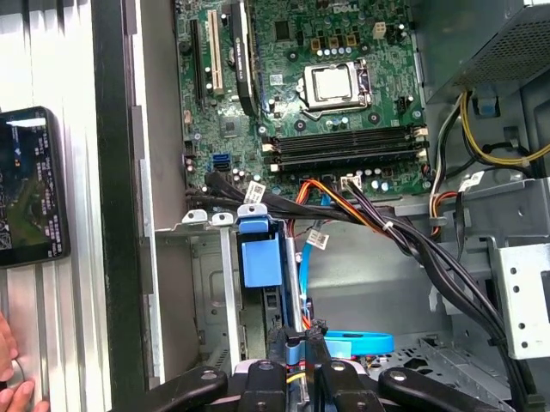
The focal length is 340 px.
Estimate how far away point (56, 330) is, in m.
0.356
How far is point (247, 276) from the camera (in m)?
0.195
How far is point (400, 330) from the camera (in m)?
0.342
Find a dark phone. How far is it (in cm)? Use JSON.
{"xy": [30, 184], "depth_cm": 35.6}
